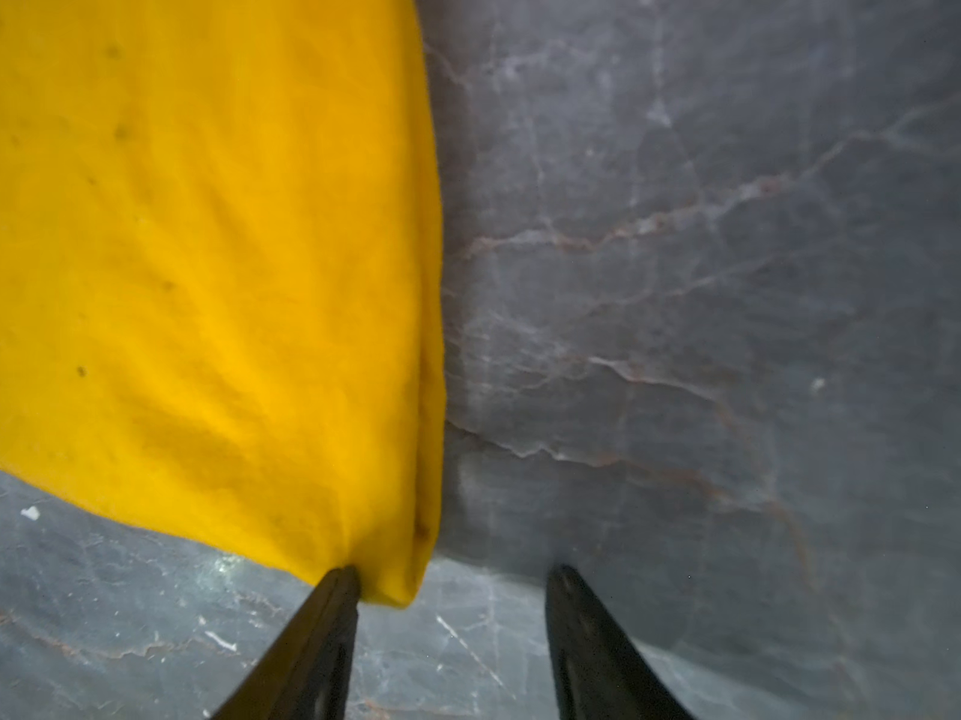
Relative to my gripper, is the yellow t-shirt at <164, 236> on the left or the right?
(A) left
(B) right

(A) left

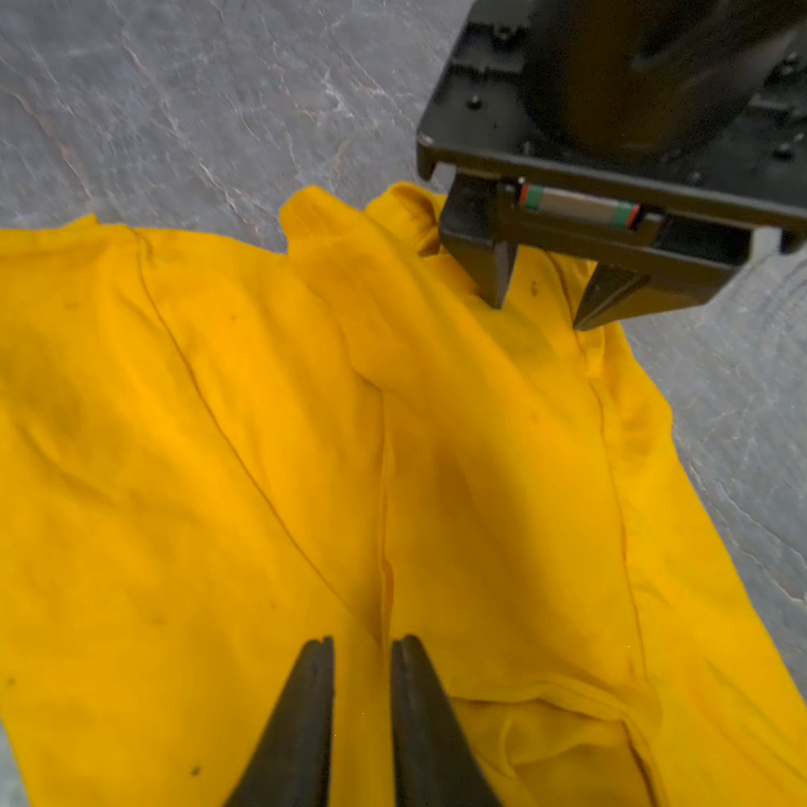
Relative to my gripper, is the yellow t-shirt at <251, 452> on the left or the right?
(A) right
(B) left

(B) left

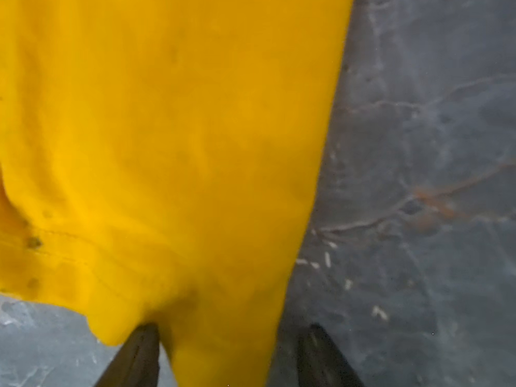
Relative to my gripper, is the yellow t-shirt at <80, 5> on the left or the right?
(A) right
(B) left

(B) left

